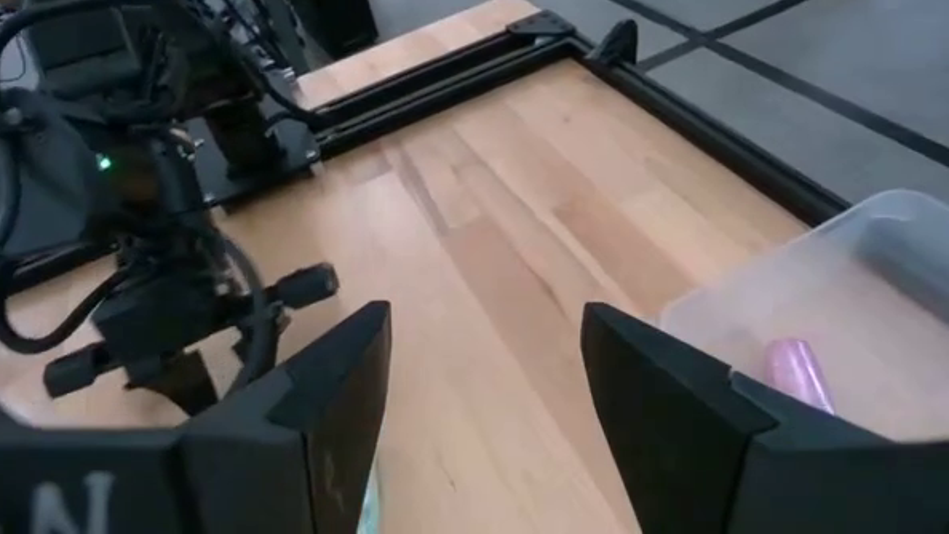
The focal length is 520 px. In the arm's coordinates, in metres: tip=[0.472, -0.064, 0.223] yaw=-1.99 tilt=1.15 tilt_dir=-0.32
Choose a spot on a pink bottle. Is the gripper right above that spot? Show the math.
Pink bottle: at (801, 365)
Going straight down, the gripper lands: below the picture
Error right in the picture ≈ 0.166 m
Error up in the picture ≈ 0.106 m
Picture right, in the arm's axes = (cos(yaw), sin(yaw)) = (cos(-1.99), sin(-1.99)) = (-0.407, -0.913)
Picture up, in the arm's axes = (-sin(yaw), cos(yaw)) = (0.913, -0.407)
Move = error right * picture right + error up * picture up = 0.166 * (-0.407, -0.913) + 0.106 * (0.913, -0.407) = (0.029, -0.195) m
Target = tip + move = (0.472, -0.064) + (0.029, -0.195) = (0.501, -0.259) m
Distance to move = sqrt(0.029^2 + (-0.195)^2) = 0.197 m
Lined up (within 0.02 m)? 0.197 >= 0.02, so no
